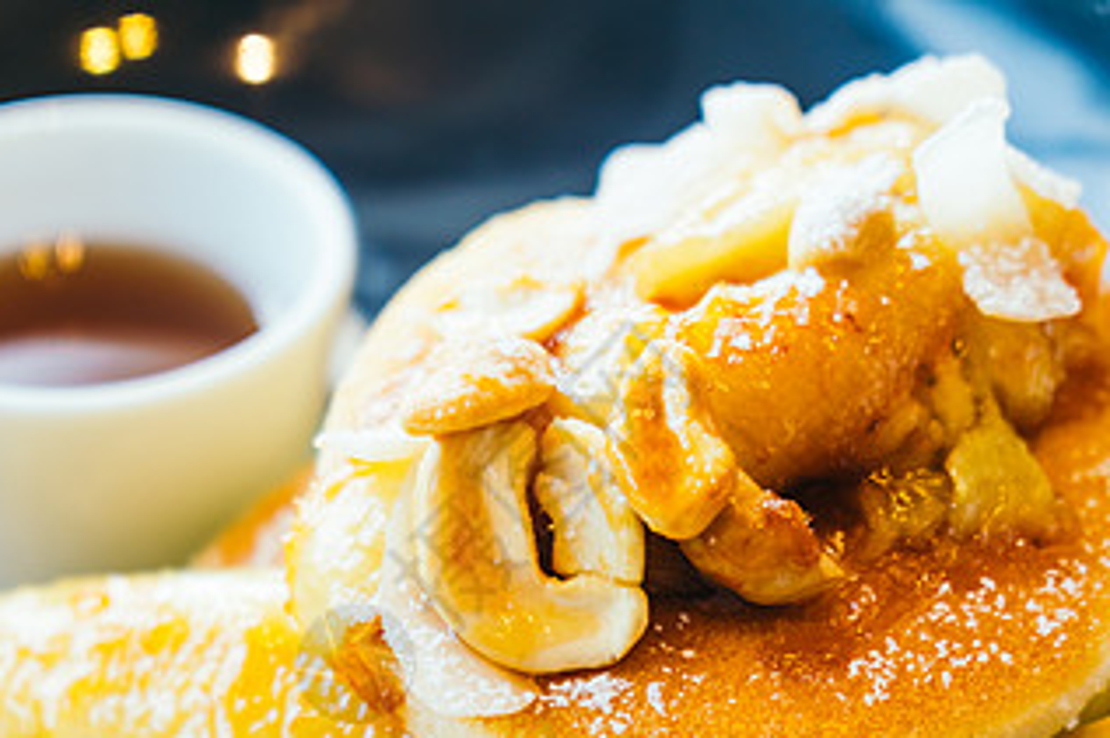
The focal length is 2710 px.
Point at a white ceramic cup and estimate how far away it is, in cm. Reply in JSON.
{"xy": [71, 438], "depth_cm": 37.3}
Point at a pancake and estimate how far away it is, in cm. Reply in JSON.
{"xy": [835, 589], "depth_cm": 28.3}
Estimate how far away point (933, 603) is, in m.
0.282
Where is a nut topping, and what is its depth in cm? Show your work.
Position in the image: (509, 561)
Edges: (428, 449), (590, 666)
Span in the image = √((590 - 428)² + (666 - 449)²) = 271 px
Actual span ≈ 2.7 cm
Distance = focal length · actual span / span in the image = 2710 · 2.7 / 271 = 27.0 cm
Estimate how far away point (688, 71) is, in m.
0.448
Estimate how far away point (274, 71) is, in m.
0.472
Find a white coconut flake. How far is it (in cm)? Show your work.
Position in the image: (912, 92)
Edges: (807, 117), (1003, 75)
Span in the image = √((1003 - 807)² + (117 - 75)²) = 200 px
Actual span ≈ 2.3 cm
Distance = focal length · actual span / span in the image = 2710 · 2.3 / 200 = 31.2 cm
